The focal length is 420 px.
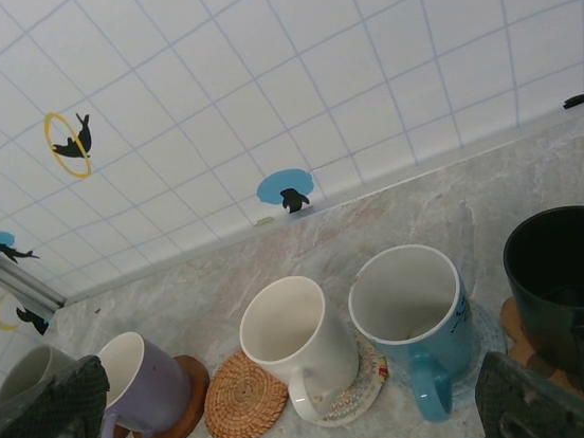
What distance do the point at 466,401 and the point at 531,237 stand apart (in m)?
0.139

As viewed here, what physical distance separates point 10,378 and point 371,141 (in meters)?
0.532

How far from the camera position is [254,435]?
0.398 meters

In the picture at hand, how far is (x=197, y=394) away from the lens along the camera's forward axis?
1.512 feet

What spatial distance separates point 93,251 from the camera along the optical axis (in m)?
0.744

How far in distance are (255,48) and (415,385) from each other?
0.391 meters

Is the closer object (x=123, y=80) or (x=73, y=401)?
(x=73, y=401)

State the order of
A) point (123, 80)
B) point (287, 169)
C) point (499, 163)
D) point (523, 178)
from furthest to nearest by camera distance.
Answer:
point (287, 169) → point (123, 80) → point (499, 163) → point (523, 178)

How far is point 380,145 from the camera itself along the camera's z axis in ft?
1.843

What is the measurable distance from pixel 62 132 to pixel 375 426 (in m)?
0.539

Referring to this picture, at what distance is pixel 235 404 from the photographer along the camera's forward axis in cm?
43.3

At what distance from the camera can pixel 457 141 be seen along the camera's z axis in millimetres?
552

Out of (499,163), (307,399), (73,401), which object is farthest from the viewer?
(499,163)

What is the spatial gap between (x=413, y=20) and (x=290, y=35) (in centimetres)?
13.4

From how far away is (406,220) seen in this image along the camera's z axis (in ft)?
1.618

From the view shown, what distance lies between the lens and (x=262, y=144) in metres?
0.570

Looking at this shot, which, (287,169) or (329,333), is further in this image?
(287,169)

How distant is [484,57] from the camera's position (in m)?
0.474

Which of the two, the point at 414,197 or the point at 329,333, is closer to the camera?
the point at 329,333

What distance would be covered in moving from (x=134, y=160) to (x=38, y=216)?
23.5cm

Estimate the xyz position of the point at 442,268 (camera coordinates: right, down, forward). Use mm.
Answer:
(111, 36, 308)

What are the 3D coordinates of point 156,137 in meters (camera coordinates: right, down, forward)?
(-0.188, -0.113, 0.568)

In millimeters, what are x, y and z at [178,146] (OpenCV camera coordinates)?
(-159, -101, 578)
